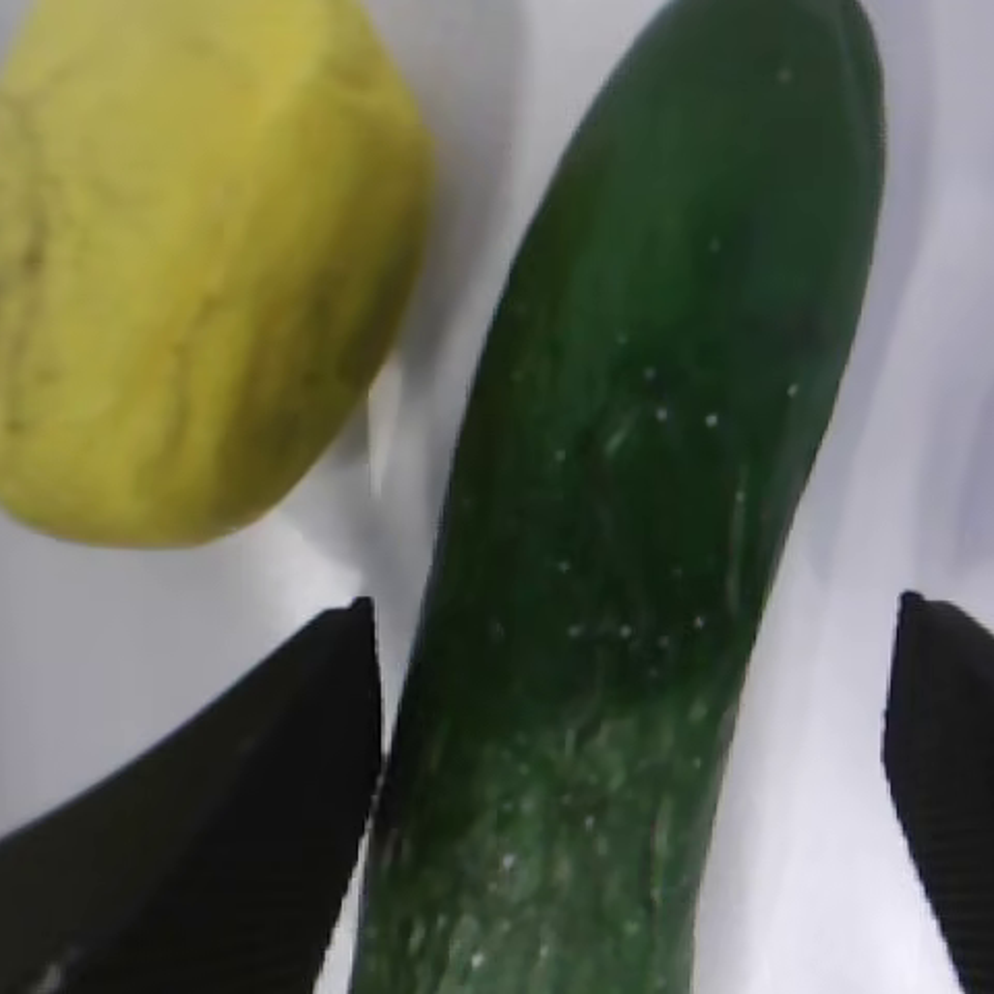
How far are the gripper fingertips from the cucumber seen at column 655, row 475? Reply in plain English.
Estimated at 1.2 in.
